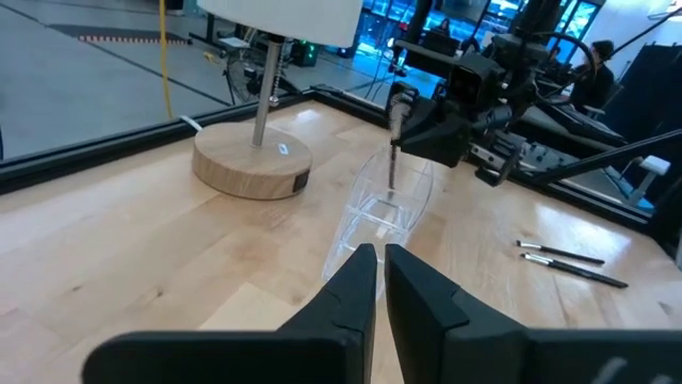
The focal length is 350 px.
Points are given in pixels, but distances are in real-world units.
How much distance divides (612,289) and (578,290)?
61mm

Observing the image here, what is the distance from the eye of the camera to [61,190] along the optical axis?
12.39 inches

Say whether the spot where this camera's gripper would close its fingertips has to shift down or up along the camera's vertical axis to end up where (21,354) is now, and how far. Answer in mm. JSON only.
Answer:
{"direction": "down", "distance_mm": 72}

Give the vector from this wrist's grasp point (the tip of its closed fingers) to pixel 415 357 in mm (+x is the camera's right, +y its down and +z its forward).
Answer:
(5, 17, -34)

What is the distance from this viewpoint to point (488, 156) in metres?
0.38

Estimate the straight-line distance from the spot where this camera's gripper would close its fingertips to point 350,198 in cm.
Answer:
33.1

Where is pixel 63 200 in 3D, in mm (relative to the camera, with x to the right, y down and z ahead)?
(-251, 4, 305)

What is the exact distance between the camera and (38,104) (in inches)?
84.75

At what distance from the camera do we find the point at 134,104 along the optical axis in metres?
2.52

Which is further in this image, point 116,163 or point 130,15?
point 130,15

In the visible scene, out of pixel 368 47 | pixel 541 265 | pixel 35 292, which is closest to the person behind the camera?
pixel 35 292

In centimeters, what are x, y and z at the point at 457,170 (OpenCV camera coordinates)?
(21.2, -4.6, 64.2)

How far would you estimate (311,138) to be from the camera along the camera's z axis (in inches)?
22.85

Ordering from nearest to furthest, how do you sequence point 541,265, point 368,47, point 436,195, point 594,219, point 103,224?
point 103,224
point 541,265
point 436,195
point 594,219
point 368,47

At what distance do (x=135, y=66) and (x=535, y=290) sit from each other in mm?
3758

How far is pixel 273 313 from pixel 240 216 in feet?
0.41

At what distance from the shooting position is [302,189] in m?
0.43

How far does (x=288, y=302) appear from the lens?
0.28m

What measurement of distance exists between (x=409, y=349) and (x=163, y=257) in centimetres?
26.1

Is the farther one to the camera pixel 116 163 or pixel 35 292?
pixel 116 163

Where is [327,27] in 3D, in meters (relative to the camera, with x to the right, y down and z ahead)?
(-0.014, -0.149, 0.306)

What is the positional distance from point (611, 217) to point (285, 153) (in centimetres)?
61.4

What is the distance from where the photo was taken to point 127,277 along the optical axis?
0.26 metres

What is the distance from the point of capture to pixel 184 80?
323.1 centimetres

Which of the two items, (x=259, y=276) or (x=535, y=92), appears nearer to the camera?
(x=259, y=276)

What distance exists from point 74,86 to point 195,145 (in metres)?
2.86

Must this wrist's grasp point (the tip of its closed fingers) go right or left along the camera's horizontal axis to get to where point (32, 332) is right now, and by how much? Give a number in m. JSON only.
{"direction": "left", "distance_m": 0.198}
